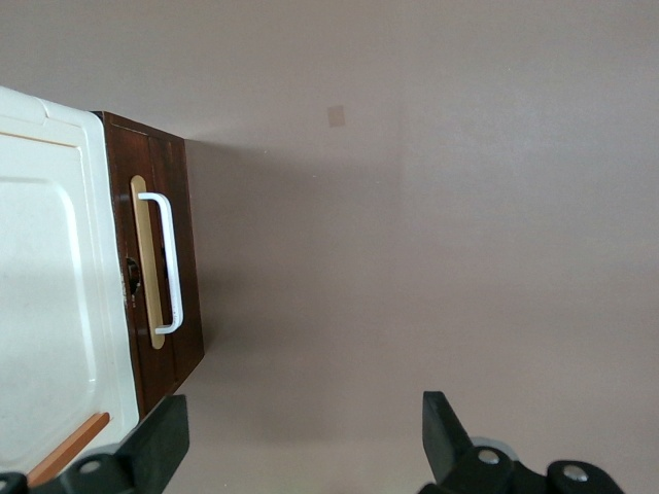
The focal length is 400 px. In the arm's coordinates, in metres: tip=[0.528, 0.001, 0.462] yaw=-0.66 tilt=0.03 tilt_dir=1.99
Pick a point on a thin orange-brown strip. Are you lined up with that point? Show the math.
Thin orange-brown strip: pixel (68, 450)
Spot straight below the gripper: (330, 241)
Offset right in the picture ≈ -0.211 m
Offset up in the picture ≈ -0.132 m
Picture right, in the arm's axes = (cos(yaw), sin(yaw)) = (cos(-0.66), sin(-0.66)) = (0.790, -0.613)
Picture up, in the arm's axes = (-sin(yaw), cos(yaw)) = (0.613, 0.790)
Move = offset right × picture right + offset up × picture up = -0.211 × (0.790, -0.613) + (-0.132) × (0.613, 0.790) = (-0.248, 0.025) m
Target = tip + move = (0.528, 0.001) + (-0.248, 0.025) = (0.280, 0.026) m
Distance to move = √((-0.248)² + 0.025²) = 0.249 m
Lined up (within 0.02 m)? 0.249 ≥ 0.02, so no
